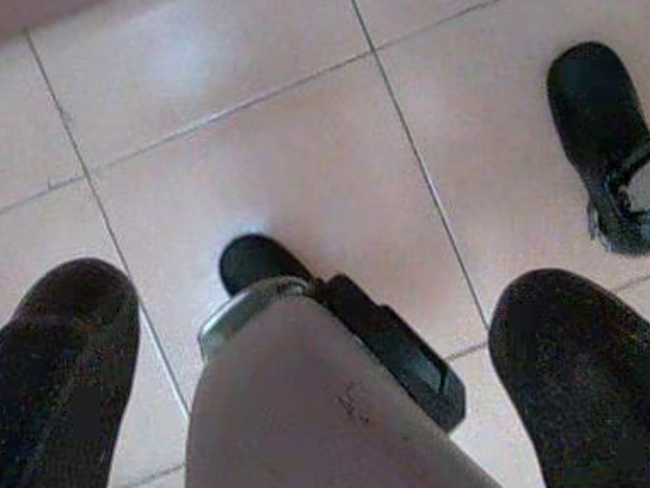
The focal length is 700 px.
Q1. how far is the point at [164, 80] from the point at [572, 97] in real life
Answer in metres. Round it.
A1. 0.36 meters.

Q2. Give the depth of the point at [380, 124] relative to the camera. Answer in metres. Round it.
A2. 0.62 meters.

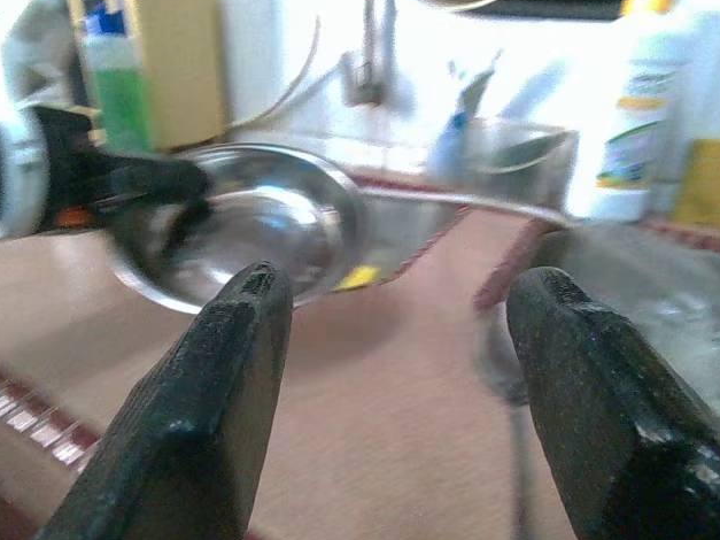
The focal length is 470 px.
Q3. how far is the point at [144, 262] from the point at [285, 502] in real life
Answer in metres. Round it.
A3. 0.16 meters.

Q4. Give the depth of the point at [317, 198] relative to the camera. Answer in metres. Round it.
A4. 0.31 meters.

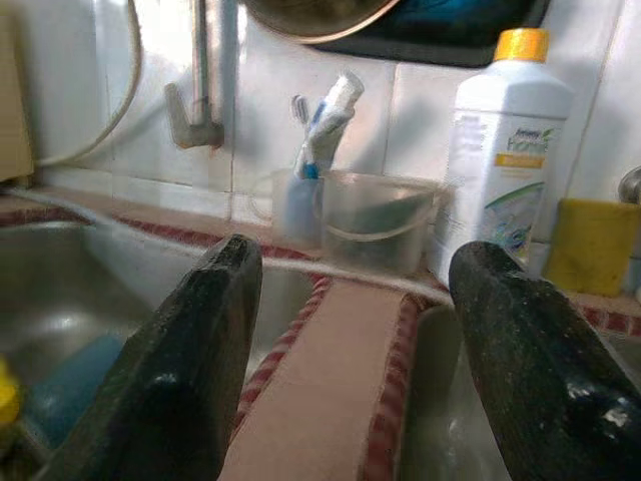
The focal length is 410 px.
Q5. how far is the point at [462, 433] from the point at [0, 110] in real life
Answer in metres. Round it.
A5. 0.65 meters.

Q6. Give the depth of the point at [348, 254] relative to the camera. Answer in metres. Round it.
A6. 0.37 meters.

